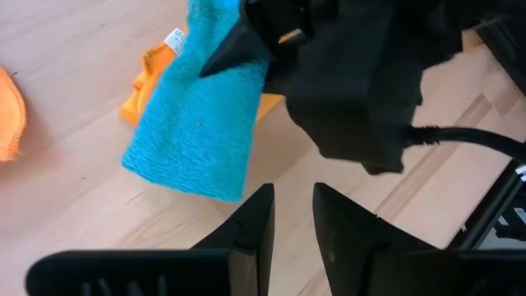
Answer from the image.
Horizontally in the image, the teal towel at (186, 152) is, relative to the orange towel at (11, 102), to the right.
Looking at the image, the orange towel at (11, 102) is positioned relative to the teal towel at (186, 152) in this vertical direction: up.
